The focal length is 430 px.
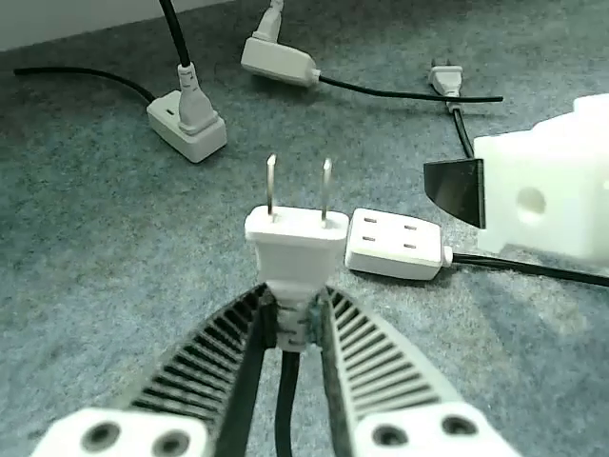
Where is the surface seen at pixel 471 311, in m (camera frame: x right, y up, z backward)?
(0.087, -0.044, -0.225)

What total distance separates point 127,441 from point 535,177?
118mm

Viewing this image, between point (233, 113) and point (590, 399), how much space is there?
0.880ft

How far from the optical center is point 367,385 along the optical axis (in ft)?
0.275

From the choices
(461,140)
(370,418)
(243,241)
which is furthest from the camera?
(461,140)

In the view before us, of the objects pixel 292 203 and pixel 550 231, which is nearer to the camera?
pixel 550 231

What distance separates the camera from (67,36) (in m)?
0.352

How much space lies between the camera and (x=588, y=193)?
108mm

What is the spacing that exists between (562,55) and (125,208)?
14.24 inches

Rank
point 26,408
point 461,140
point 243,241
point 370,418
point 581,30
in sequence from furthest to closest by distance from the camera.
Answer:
point 581,30 → point 461,140 → point 243,241 → point 26,408 → point 370,418

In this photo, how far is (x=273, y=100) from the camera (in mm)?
317

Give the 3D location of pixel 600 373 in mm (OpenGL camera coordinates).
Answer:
(144, -71, -209)

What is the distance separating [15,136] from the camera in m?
0.289

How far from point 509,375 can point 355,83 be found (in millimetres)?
227

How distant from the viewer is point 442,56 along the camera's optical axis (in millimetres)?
352

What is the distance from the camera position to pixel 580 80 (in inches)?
13.36

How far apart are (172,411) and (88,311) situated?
6.55 inches

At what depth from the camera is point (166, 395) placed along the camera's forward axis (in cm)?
8.2

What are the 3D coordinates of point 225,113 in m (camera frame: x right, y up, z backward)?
(-0.057, 0.082, -0.308)

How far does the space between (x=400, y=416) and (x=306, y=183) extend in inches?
8.25

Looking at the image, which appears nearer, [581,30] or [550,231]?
[550,231]

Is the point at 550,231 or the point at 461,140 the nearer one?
the point at 550,231

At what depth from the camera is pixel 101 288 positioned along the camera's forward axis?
0.229 meters
